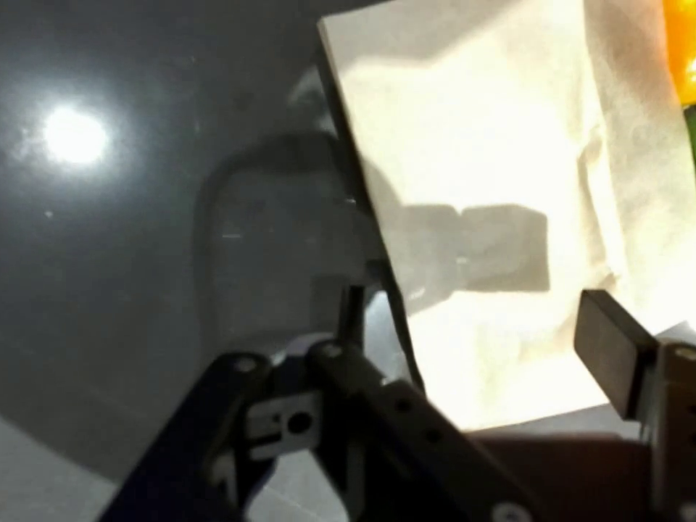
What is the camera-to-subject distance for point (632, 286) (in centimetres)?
20.5

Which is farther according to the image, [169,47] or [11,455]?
[11,455]

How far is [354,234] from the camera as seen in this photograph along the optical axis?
0.21 meters

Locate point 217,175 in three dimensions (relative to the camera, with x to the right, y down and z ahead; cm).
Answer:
(-4.6, -3.1, 19.4)

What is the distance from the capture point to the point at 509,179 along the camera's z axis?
0.20 m

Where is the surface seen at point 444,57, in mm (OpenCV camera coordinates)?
(34, -72, 187)

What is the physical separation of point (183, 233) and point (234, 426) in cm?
11.5

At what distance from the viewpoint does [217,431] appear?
0.09 metres

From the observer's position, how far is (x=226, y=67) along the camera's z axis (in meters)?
0.19

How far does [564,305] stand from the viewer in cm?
21.0

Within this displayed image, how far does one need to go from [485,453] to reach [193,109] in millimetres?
155

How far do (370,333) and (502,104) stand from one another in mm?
102

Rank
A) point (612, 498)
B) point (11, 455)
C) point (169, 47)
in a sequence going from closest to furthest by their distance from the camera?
point (612, 498), point (169, 47), point (11, 455)

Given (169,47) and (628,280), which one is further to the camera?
(628,280)

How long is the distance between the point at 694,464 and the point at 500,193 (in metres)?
0.14

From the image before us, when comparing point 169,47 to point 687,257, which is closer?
point 169,47

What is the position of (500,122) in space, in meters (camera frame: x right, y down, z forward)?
(0.056, -0.051, 0.194)

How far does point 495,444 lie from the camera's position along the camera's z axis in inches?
3.60

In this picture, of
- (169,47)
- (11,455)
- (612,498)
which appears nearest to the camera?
(612,498)

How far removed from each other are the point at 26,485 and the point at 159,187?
124mm

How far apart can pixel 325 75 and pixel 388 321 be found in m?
0.10

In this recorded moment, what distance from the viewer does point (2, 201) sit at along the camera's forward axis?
186mm

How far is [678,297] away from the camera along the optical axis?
21.0cm
